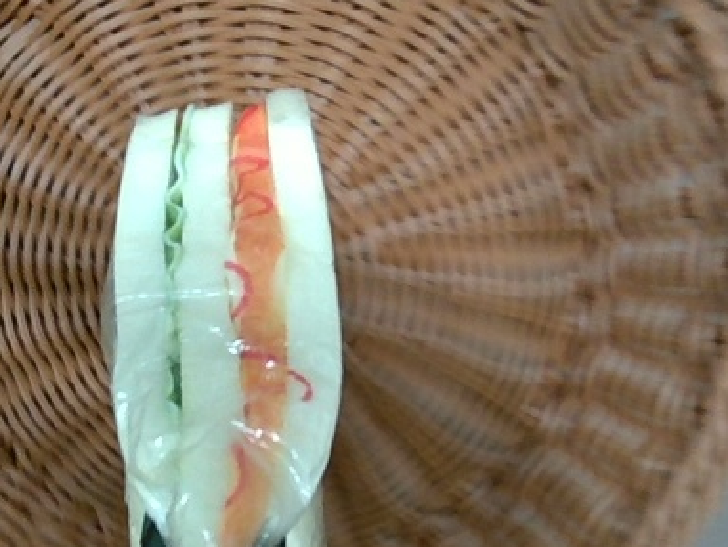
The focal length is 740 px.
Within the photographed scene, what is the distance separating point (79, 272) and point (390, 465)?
0.124 meters

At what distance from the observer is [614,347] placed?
0.239m

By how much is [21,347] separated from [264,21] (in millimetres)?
134

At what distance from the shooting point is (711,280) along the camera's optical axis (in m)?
0.211

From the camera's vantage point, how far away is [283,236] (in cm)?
15.8

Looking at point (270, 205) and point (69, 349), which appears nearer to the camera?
point (270, 205)

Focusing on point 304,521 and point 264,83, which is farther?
point 264,83

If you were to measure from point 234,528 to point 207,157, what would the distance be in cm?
8.4

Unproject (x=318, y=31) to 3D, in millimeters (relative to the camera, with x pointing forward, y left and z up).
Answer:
(232, 15, 75)

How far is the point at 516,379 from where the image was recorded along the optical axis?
0.250 metres

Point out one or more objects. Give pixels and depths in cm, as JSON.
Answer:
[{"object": "sandwich", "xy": [226, 391], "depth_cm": 14.0}, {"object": "basket", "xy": [579, 218], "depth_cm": 24.4}]

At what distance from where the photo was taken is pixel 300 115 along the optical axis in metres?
0.179

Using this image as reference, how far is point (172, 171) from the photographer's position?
0.166 m

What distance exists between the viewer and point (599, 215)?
0.790ft

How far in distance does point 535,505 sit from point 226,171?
0.149 m

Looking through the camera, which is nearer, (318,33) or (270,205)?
(270,205)

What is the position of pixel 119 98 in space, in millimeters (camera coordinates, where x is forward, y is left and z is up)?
(231, 78, 56)

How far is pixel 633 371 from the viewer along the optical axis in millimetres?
231
